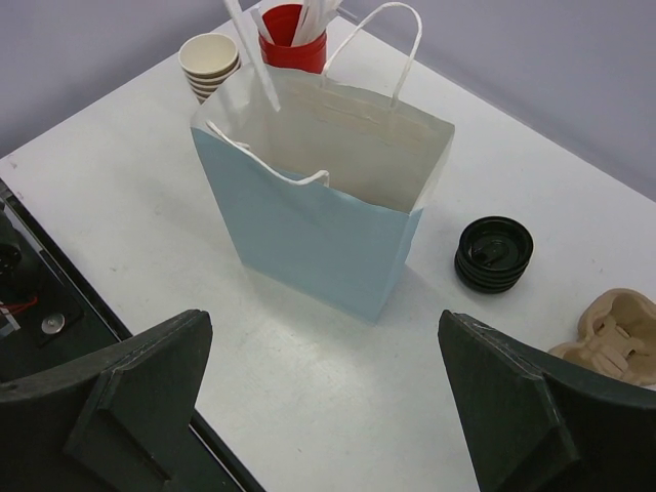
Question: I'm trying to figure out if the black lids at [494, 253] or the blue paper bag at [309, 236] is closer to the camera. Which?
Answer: The blue paper bag.

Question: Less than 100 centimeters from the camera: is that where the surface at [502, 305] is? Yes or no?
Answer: Yes

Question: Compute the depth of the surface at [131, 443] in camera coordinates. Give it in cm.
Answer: I'd say 9.5 centimeters.

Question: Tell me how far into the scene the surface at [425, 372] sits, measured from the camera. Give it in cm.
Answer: Roughly 51.8 centimeters from the viewpoint.

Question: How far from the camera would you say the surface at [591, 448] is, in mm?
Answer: About 69 millimeters.

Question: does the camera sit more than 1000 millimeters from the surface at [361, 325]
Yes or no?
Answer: No

